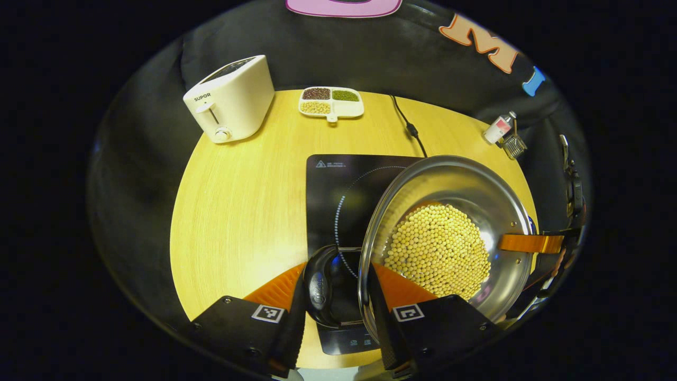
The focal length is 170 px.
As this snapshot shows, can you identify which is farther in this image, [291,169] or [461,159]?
[291,169]

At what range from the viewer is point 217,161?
0.820 ft

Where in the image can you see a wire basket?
(514,145)

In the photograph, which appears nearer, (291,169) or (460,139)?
(291,169)

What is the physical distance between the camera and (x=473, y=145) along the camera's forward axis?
374 mm

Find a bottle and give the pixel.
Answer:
(497, 128)

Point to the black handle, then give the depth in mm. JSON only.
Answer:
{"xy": [319, 288], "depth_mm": 107}

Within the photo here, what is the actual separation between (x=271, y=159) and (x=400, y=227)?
227mm

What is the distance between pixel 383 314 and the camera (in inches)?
2.64

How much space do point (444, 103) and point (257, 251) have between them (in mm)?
698

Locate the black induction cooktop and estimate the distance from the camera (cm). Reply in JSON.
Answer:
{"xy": [338, 186], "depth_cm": 20.7}

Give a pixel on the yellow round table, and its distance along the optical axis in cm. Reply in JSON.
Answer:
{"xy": [238, 186], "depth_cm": 23.4}

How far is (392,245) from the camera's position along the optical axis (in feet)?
0.589

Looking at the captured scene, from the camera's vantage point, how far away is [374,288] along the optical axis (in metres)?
0.098

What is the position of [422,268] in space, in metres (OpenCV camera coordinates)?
(0.101, 0.100, 0.166)

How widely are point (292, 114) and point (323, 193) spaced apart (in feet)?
0.791

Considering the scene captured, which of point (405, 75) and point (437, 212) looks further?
point (405, 75)

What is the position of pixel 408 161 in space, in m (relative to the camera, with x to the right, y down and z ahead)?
(0.109, -0.057, 0.240)

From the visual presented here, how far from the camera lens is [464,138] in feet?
1.239

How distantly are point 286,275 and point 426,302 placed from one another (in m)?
0.103

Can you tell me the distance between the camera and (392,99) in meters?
0.395

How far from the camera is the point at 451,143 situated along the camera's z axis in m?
0.349

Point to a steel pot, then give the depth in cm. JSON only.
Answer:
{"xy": [465, 180], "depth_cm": 17.5}
